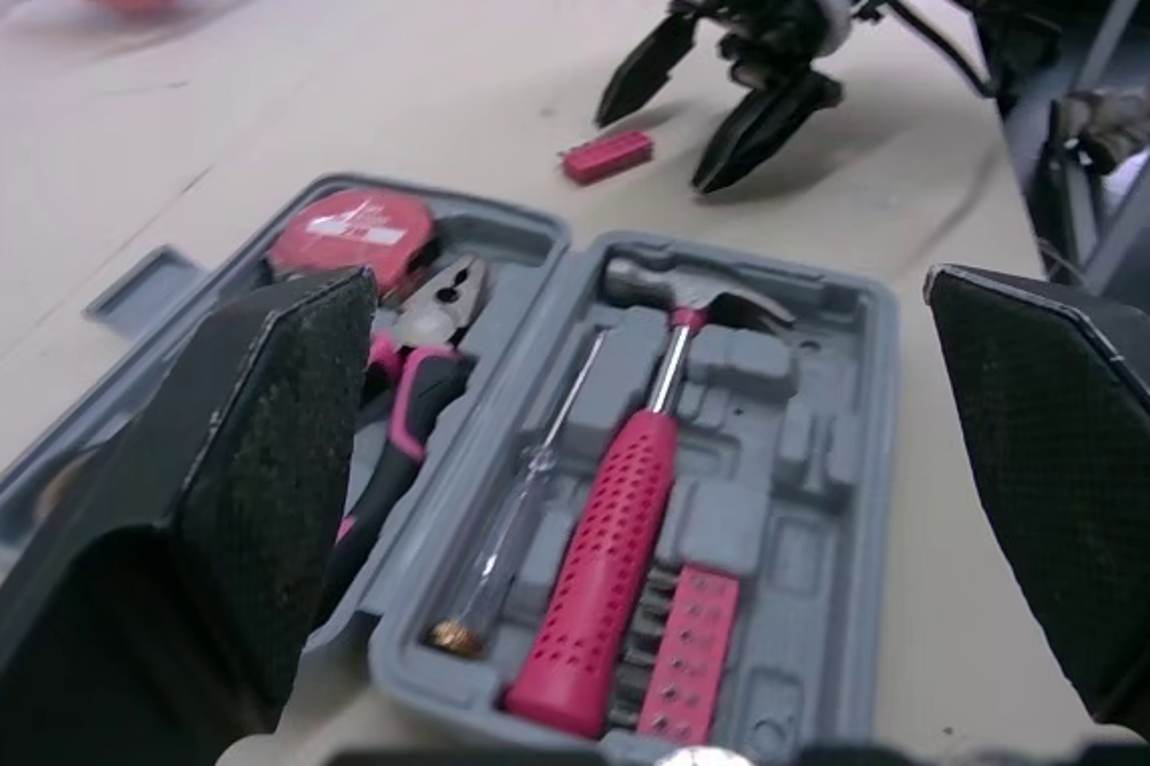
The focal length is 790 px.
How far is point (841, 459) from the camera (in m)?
0.236
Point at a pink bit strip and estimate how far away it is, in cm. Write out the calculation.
Position in the image: (676, 656)
Opposite edges: (660, 647), (724, 664)
Apparent span = sqrt((724 - 660)**2 + (664 - 647)**2) = 66 px
Physical span ~ 1.6 cm
Depth = focal length * physical span / apparent span = 790 * 1.6 / 66 = 19.2 cm
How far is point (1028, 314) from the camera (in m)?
0.077
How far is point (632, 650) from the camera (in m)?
0.195
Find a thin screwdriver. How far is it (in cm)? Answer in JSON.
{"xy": [515, 535], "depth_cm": 22.0}
